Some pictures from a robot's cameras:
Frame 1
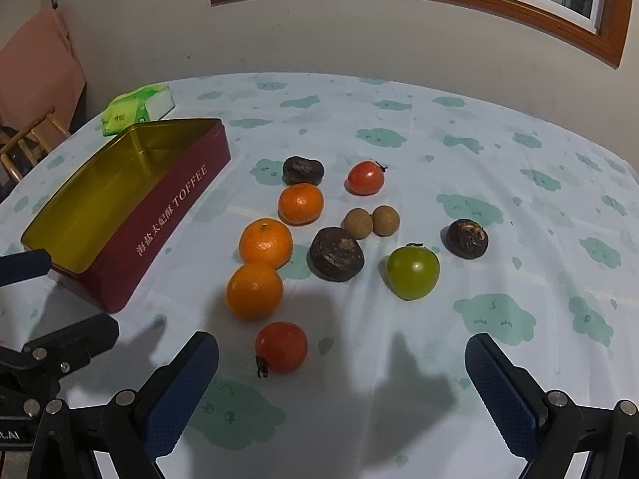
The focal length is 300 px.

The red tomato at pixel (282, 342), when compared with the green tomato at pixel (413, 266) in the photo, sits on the left.
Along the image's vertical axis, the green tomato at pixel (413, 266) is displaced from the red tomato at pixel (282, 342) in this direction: up.
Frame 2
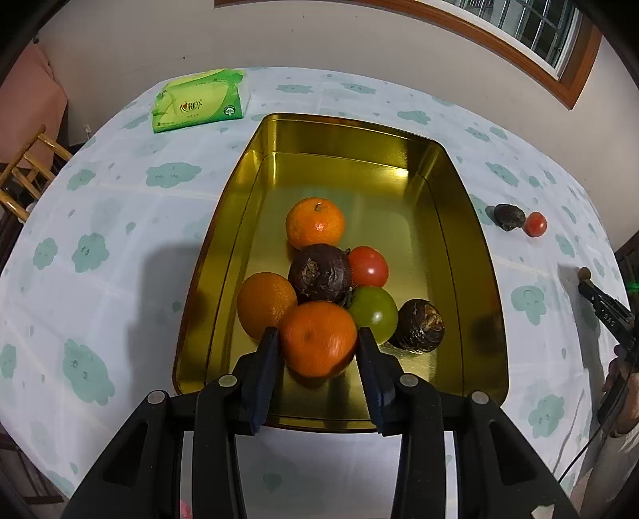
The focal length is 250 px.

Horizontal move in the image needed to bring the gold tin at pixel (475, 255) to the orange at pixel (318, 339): left.
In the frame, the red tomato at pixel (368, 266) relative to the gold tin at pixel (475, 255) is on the left.
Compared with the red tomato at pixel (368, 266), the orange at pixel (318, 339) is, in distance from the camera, closer.
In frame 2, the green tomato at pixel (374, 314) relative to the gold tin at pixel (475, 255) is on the left.
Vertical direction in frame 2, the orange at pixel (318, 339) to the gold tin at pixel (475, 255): up.
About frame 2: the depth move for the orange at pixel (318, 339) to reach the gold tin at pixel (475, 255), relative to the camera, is farther
